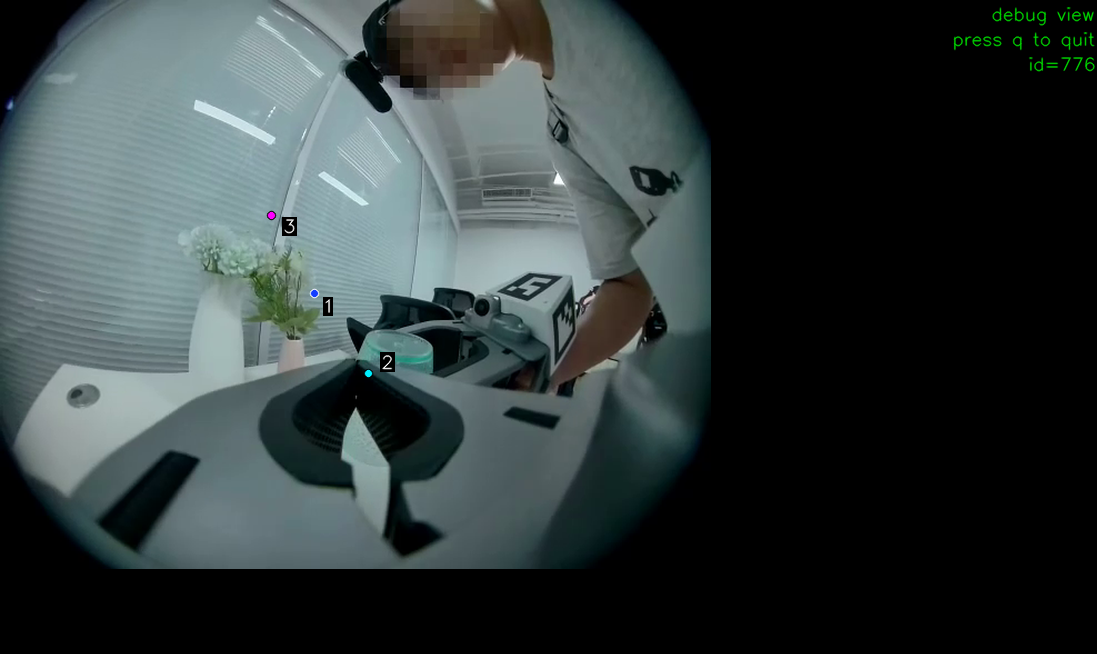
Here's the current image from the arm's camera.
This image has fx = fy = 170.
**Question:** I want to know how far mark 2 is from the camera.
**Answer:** 8.9 centimeters

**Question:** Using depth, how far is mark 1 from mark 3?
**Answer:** 31.2 centimeters

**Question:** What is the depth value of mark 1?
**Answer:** 61.4 centimeters

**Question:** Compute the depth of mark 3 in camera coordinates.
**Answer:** 46.9 centimeters

